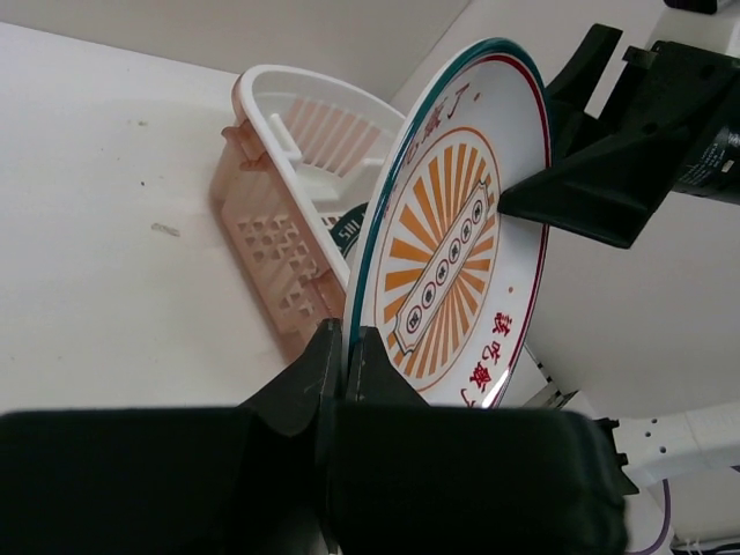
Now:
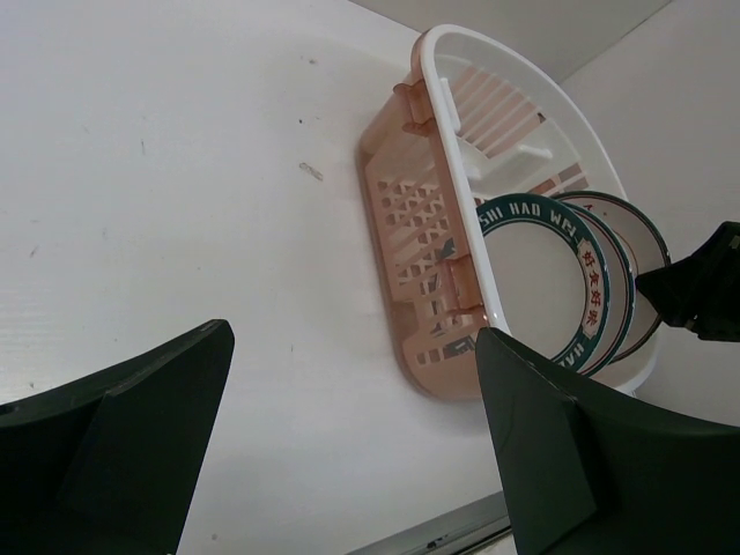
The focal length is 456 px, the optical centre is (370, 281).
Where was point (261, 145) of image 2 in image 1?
[104, 216]
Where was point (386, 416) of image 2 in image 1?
hidden
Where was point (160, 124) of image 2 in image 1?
out of view
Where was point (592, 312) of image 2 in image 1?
hidden
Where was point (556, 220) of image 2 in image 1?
hidden
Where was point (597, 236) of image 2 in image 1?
hidden
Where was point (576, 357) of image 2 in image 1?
hidden
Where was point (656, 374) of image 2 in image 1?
[544, 330]
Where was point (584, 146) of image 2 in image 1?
hidden
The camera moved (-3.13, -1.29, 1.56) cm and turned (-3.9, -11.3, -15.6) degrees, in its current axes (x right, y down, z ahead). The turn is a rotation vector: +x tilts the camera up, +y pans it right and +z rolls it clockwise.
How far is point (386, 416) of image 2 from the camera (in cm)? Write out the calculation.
In image 1: hidden, so can't triangulate
Depth ≈ 46.0 cm
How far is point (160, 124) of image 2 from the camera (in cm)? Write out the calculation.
In image 1: out of view, so can't triangulate
Depth ≈ 42.2 cm
